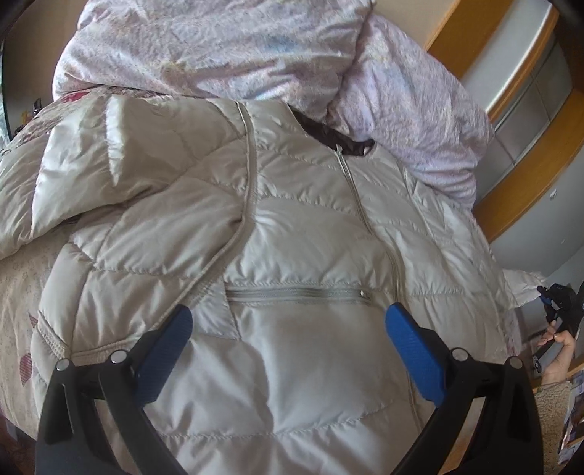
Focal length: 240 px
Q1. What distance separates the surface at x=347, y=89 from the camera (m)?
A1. approximately 0.413 m

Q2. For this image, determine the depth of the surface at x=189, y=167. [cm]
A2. approximately 21.4 cm

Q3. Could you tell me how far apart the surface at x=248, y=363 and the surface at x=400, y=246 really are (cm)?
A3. approximately 22.0 cm

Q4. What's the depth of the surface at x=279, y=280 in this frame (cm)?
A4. approximately 16.2 cm

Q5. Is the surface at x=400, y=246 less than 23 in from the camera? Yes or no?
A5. yes

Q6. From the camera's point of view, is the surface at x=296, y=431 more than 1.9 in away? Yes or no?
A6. yes

